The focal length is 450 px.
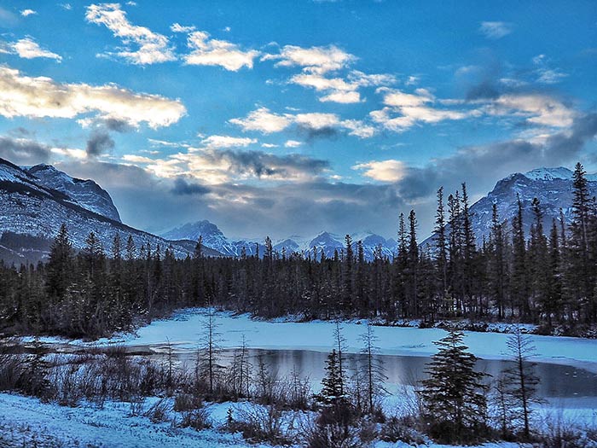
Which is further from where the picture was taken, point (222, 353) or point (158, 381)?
point (222, 353)

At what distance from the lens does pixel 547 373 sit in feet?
85.1

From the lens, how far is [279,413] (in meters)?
13.1

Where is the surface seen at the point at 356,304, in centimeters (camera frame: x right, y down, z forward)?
(1022, 1402, 7850)

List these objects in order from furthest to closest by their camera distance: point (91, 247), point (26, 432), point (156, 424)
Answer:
1. point (91, 247)
2. point (156, 424)
3. point (26, 432)

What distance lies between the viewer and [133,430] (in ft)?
36.0

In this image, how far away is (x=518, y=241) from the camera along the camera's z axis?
61656mm

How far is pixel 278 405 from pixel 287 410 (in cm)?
53

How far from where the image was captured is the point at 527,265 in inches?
2188

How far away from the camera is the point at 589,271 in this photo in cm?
4503

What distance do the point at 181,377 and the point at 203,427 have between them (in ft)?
29.1

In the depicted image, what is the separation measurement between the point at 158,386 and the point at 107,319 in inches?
1628

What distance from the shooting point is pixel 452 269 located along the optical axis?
217 ft

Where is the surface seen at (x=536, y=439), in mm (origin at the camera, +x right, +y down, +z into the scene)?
(6199, 5609, 11711)

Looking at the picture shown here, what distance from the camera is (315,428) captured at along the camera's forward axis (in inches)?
414

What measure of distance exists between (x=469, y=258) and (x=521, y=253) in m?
6.66

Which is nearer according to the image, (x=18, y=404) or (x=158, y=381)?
(x=18, y=404)

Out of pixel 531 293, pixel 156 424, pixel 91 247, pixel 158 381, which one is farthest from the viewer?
pixel 91 247

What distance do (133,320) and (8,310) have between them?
16.3 m

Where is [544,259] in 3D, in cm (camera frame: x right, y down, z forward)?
(2882, 420, 5256)

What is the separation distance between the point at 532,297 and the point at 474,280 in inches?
312

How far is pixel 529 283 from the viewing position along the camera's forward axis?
53500mm

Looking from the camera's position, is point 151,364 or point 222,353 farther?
point 222,353
